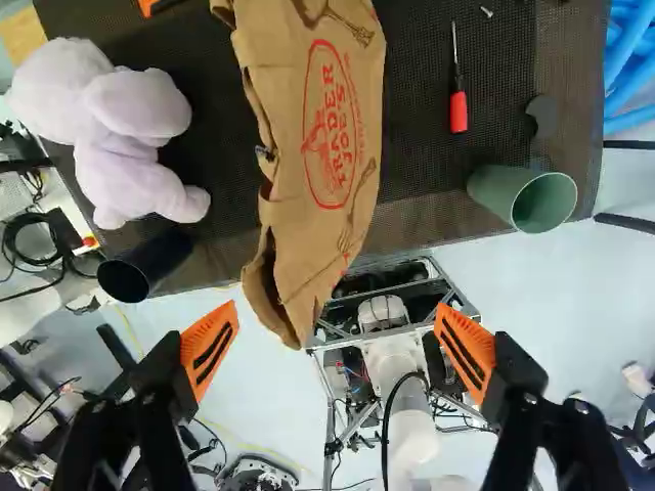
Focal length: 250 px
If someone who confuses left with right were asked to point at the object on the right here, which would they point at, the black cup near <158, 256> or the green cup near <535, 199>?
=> the black cup
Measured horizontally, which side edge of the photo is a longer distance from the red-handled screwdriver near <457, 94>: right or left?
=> left
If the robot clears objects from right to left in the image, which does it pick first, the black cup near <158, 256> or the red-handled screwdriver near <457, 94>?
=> the red-handled screwdriver
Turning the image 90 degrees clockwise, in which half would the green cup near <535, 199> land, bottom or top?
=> bottom
